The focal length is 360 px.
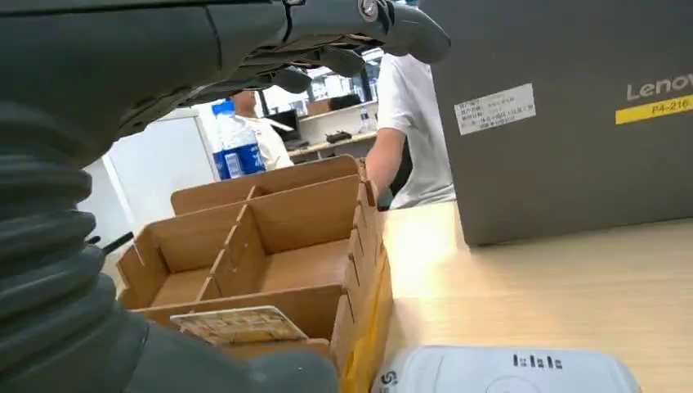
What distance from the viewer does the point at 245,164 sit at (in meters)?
0.41

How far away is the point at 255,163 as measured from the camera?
16.42 inches

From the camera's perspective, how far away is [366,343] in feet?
0.68

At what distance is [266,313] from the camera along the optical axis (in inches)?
6.00

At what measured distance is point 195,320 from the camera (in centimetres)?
16.2

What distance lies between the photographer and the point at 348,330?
0.18m

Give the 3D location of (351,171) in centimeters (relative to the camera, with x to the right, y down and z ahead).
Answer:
(0.5, -2.3, 29.6)

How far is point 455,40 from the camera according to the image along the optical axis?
0.28 metres

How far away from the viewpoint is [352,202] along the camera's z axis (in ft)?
0.93

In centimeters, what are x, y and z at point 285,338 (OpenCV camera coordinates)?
(-2.9, 6.8, 17.2)

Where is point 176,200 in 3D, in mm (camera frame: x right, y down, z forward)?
(-160, 1, 335)

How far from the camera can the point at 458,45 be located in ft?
0.94
